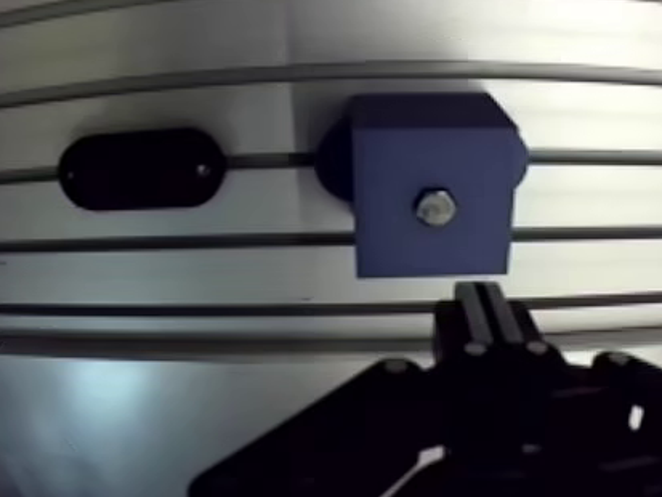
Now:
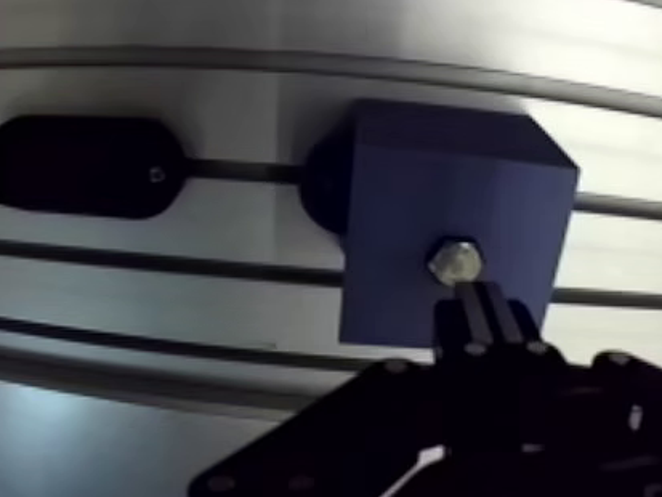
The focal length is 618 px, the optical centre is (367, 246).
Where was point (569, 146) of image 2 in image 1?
[520, 113]
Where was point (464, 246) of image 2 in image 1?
[440, 194]
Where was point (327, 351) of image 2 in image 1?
[351, 299]
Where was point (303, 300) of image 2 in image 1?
[326, 258]
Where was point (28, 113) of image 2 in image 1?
[92, 133]
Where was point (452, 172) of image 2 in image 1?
[425, 143]
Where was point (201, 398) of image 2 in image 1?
[252, 351]
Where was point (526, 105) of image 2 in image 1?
[485, 84]
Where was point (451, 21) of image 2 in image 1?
[419, 27]
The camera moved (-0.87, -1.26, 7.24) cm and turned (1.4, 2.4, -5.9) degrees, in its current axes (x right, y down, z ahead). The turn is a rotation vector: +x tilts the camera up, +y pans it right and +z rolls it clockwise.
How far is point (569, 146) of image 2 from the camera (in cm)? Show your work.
In image 1: (520, 113)
Lens distortion: too large to triangulate
Depth ≈ 26.1 cm
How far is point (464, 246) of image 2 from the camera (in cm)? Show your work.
In image 1: (440, 194)
Lens distortion: small
Corrected for the turn = (440, 194) rotated by (-1.4, -2.4, 5.9) degrees = (418, 216)
Shift in x = 418 - 464 = -46 px
Pixels from centre = 418 - 367 = 51 px
Depth = (focal length · move right - pixels from centre · move ahead) / shift = (618 · (-0.87) - 51 · 7.24) / (-46) = (-537.66 - 369.24) / (-46) = -906.9 / (-46) = 19.7 cm
